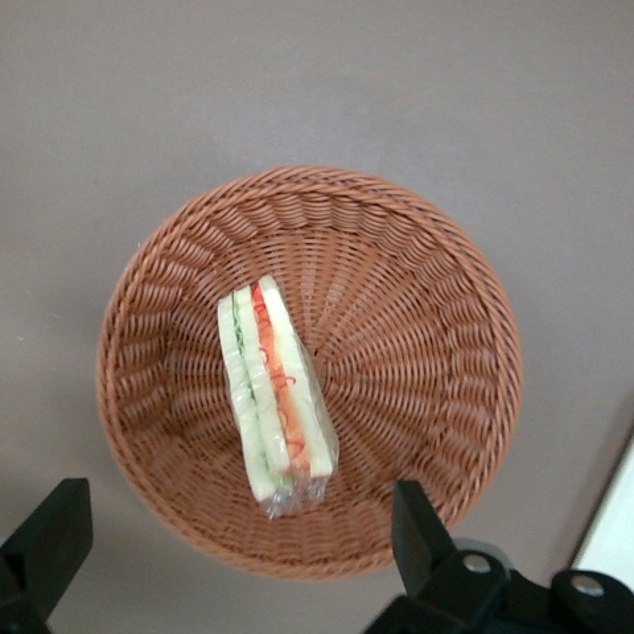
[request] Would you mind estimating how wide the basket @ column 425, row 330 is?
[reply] 11.4 in.
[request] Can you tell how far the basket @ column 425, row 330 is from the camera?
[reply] 15.3 in.
